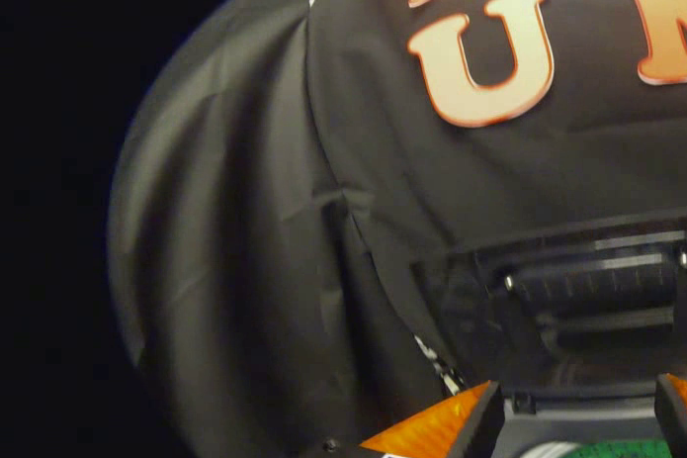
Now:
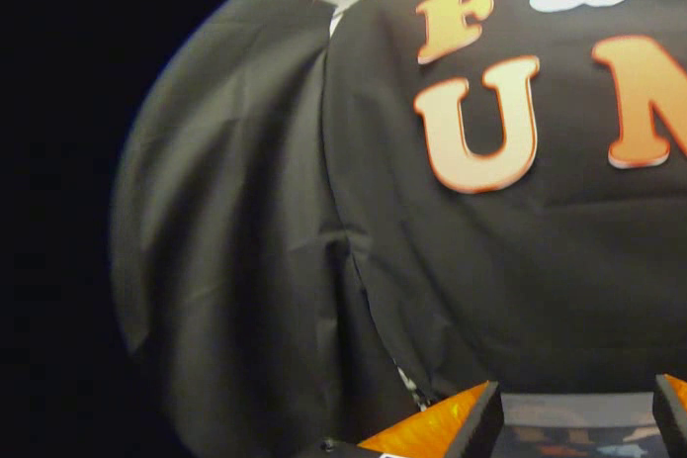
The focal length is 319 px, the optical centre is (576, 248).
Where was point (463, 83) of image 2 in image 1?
[462, 17]
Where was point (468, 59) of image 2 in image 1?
out of view
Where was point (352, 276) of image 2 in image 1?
[353, 238]
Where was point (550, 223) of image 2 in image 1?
[577, 150]
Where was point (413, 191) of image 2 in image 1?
[415, 138]
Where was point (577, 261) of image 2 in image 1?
[613, 192]
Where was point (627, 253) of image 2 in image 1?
[669, 180]
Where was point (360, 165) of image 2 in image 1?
[353, 119]
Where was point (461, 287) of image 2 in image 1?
[478, 235]
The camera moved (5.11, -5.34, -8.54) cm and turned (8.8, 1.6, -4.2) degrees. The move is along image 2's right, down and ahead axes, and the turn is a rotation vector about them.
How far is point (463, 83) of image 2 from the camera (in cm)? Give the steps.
Match in image 1: (462, 17)
Lens distortion: too large to triangulate
Depth ~ 62.1 cm
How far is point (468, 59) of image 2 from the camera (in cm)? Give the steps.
Match in image 1: out of view, so can't triangulate
Depth ~ 60.5 cm
